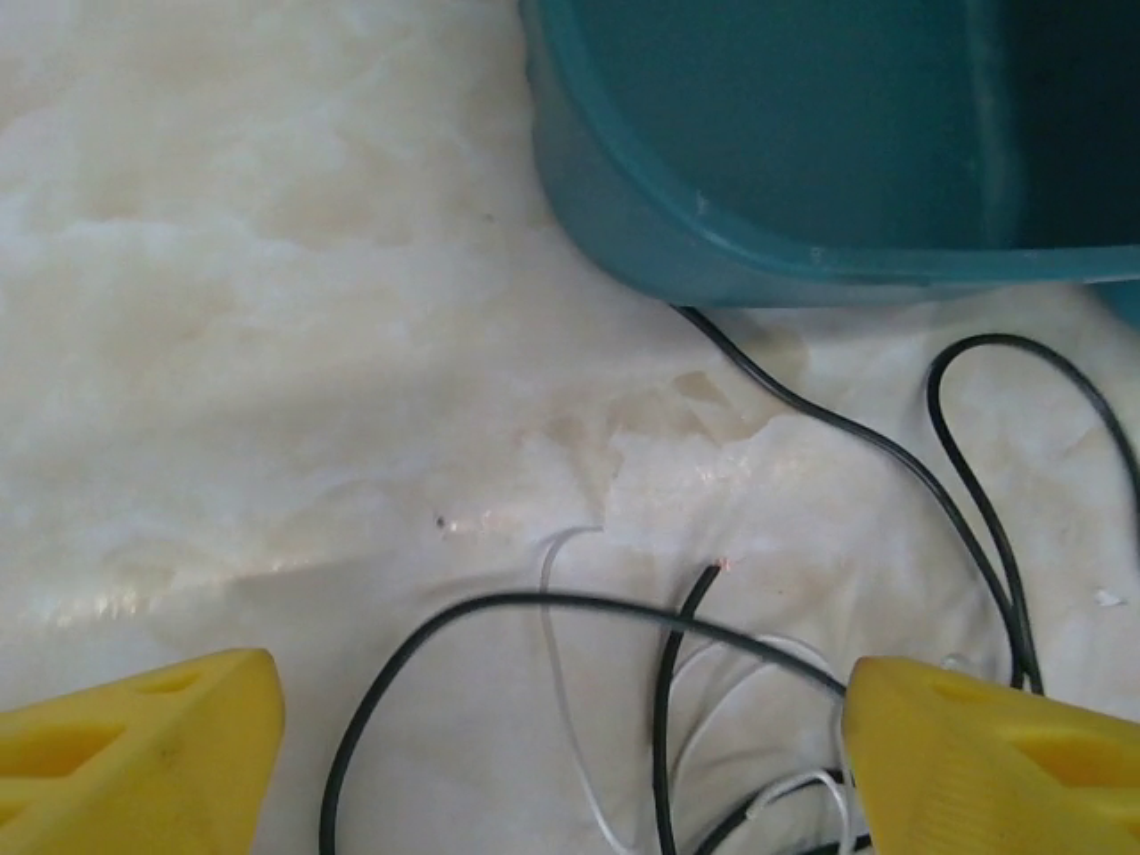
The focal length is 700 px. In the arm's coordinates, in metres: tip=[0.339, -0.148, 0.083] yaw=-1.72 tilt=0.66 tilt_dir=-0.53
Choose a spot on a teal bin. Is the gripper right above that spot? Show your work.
Teal bin: pixel (741, 152)
Spot straight below the gripper: (478, 627)
Gap right in the picture ≈ 0.065 m
Gap up in the picture ≈ 0.122 m
Picture right, in the arm's axes = (cos(yaw), sin(yaw)) = (cos(-1.72), sin(-1.72)) = (-0.149, -0.989)
Picture up, in the arm's axes = (-sin(yaw), cos(yaw)) = (0.989, -0.149)
Move = gap right * picture right + gap up * picture up = 0.065 * (-0.149, -0.989) + 0.122 * (0.989, -0.149) = (0.111, -0.082) m
Target = tip + move = (0.339, -0.148) + (0.111, -0.082) = (0.450, -0.230) m
Length of the move = sqrt(0.111^2 + (-0.082)^2) = 0.138 m
Lined up (within 0.02 m)? 0.138 >= 0.02, so no
